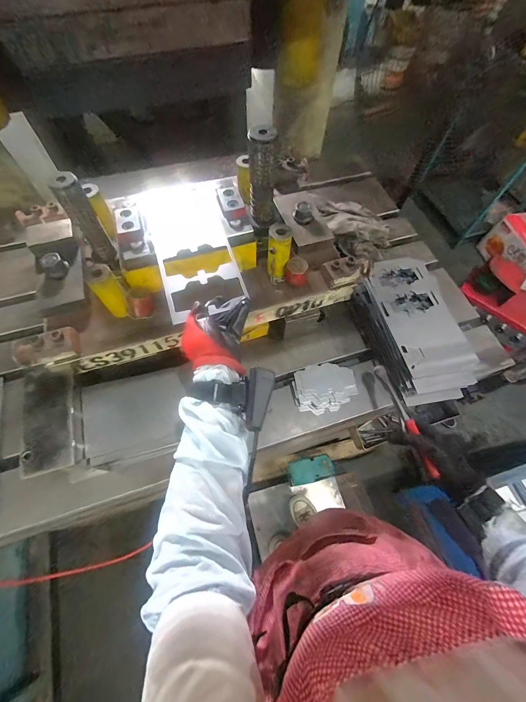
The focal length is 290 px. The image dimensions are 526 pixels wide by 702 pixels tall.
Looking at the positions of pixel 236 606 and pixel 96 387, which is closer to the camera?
pixel 236 606

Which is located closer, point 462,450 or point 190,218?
point 190,218

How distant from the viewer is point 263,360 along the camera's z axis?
622mm

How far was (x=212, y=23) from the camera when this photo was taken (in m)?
0.272

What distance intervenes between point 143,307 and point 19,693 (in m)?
1.381

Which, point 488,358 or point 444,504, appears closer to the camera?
point 444,504

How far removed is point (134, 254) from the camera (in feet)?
1.559

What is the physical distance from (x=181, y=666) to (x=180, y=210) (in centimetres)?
58.1

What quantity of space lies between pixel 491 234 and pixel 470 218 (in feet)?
0.616

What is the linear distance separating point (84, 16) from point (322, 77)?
0.727m

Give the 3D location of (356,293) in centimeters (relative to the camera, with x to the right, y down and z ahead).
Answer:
(21.7, -13.3, 68.4)

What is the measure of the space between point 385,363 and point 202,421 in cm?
44.2

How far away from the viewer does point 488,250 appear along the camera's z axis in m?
2.149

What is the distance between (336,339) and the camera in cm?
67.5

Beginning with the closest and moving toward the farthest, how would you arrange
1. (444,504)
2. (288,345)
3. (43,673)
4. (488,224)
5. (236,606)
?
(236,606) < (444,504) < (288,345) < (43,673) < (488,224)

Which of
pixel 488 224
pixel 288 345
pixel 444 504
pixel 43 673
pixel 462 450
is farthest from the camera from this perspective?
pixel 488 224

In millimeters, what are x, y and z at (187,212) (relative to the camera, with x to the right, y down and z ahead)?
(-137, -250, 531)

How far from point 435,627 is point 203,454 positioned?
0.222 metres

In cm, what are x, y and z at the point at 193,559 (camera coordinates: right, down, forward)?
(-6.2, 18.7, 26.3)

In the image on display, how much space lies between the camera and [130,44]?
27.1 cm

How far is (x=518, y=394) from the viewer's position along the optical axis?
1.436 metres

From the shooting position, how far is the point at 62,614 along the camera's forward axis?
45.36 inches

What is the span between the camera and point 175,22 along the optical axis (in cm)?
26.5
